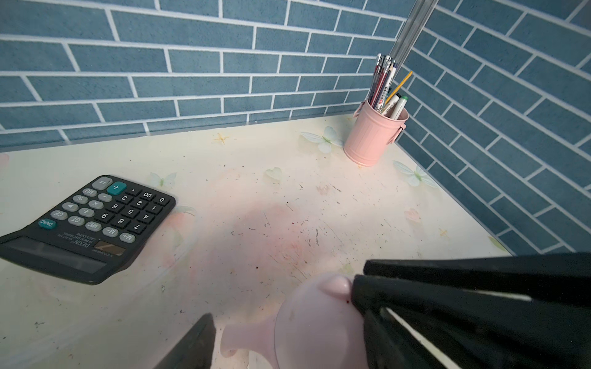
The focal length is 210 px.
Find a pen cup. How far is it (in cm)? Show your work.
Position in the image: (376, 131)
Opposite edges: (365, 166), (381, 114)
Size in pixels = √((381 − 365)² + (166 − 114)²) = 54 px
True size ≈ 11.3 cm
Depth = focal length × true size ÷ size in pixels = 210 × 11.3 ÷ 54 = 43.9 cm
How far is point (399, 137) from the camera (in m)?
0.639
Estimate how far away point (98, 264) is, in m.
0.228
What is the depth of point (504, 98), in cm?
43.6
